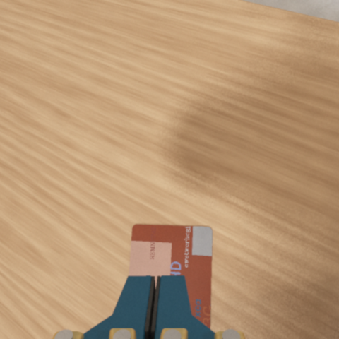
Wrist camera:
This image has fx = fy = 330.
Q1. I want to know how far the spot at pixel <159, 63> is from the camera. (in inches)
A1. Somewhere near 9.2 inches.

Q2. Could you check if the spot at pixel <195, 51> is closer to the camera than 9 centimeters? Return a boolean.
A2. false

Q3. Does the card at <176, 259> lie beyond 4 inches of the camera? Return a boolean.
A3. true

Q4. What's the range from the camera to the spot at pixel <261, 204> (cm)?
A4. Approximately 19.0 centimeters.

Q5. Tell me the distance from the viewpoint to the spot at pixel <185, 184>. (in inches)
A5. It's about 8.2 inches away.

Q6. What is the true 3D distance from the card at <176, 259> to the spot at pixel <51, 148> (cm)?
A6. ~13.0 centimeters

